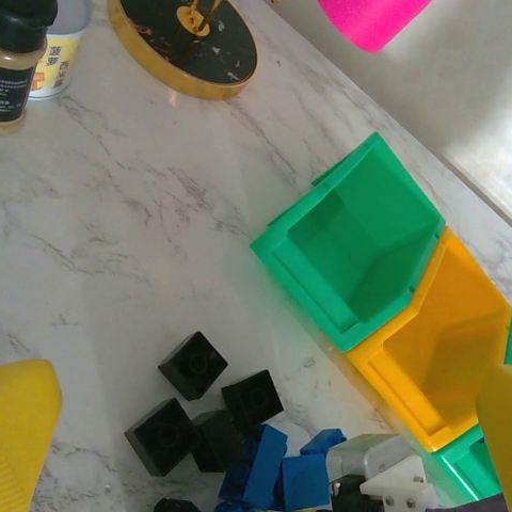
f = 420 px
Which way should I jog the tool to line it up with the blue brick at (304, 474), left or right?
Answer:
I'm going with right.
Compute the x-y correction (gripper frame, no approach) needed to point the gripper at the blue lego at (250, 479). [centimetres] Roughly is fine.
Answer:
To center the blue lego at (250, 479) on the tool axis, the gripper moves 1 cm to the left and 18 cm down.
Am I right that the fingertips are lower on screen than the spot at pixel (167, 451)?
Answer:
No.
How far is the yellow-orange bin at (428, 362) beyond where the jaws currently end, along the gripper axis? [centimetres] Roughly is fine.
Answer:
Close to 27 cm.
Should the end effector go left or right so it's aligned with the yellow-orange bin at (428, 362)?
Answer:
Right, judging by the image.
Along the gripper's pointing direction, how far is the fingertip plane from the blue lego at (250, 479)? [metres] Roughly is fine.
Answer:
It's 0.09 m.
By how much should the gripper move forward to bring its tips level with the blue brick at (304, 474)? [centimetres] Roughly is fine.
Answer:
About 10 cm, forward only.
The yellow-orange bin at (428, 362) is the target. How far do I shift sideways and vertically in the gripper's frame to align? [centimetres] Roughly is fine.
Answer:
Move 17 cm to the right and 25 cm down.
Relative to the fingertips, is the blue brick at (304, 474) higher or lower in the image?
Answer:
The blue brick at (304, 474) is lower in the image.
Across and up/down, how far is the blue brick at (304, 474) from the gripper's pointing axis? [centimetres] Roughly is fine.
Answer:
The alignment correction needed for the blue brick at (304, 474) in the gripper frame is 2 cm to the right and 19 cm down.
